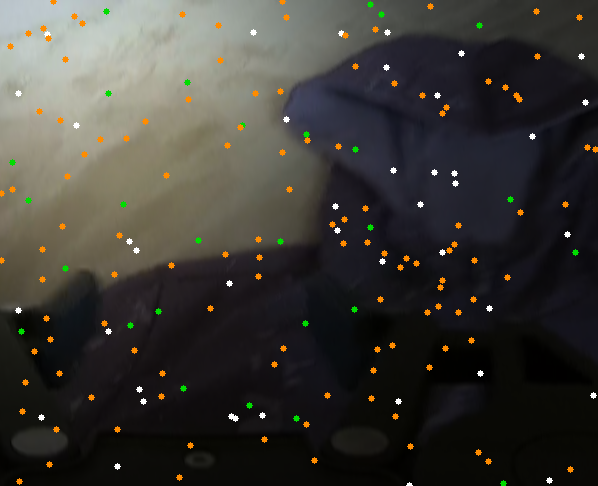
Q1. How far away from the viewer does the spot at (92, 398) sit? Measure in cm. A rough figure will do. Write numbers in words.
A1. Twenty-three centimetres

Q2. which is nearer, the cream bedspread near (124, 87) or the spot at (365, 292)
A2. The spot at (365, 292)

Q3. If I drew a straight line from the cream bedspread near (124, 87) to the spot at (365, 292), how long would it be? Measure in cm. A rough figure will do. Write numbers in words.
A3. Thirty-three centimetres

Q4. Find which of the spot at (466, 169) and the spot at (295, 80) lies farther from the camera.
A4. The spot at (295, 80)

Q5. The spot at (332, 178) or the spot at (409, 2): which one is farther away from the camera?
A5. The spot at (409, 2)

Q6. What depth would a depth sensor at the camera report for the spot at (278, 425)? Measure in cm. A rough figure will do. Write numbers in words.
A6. Twenty-two centimetres

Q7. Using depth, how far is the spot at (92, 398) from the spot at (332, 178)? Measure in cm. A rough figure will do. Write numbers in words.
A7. Nineteen centimetres

